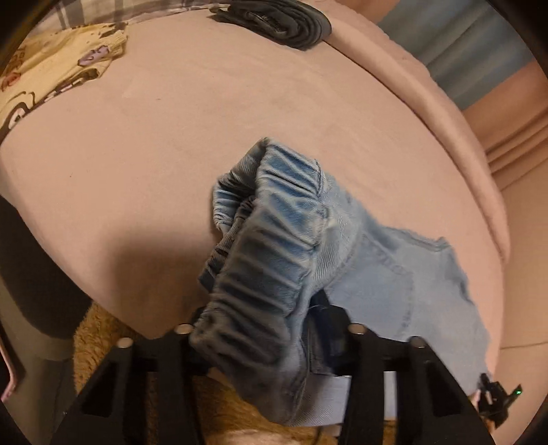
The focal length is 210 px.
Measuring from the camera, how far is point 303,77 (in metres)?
0.248

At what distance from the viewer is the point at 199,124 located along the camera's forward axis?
152 mm

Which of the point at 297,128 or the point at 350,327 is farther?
the point at 297,128

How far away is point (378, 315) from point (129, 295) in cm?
19.8

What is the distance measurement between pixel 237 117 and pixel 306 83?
149mm

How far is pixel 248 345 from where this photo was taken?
0.241 ft

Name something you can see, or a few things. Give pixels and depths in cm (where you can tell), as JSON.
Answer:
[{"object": "tan rug", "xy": [99, 342]}, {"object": "light blue denim pants", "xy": [387, 270]}, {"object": "yellow patterned cloth", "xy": [51, 75]}, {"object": "elastic waistband", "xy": [270, 246], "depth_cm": 8.0}, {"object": "folded dark garment", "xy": [277, 20]}, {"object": "pink bed", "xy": [171, 144], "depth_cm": 13.7}]

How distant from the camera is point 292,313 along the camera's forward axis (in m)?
0.082

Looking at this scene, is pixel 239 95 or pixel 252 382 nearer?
pixel 252 382

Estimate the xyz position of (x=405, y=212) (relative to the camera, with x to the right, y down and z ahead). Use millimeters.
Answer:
(173, -26, 245)

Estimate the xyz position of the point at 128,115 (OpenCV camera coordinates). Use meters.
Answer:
(-0.123, -0.098, 0.128)

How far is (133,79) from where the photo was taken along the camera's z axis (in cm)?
14.0

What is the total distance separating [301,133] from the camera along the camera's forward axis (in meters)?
0.201

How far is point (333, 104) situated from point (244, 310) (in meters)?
0.282

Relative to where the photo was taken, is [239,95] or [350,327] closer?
[350,327]

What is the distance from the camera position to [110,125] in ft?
0.392

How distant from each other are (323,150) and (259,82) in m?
0.112

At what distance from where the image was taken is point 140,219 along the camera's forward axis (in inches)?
4.66
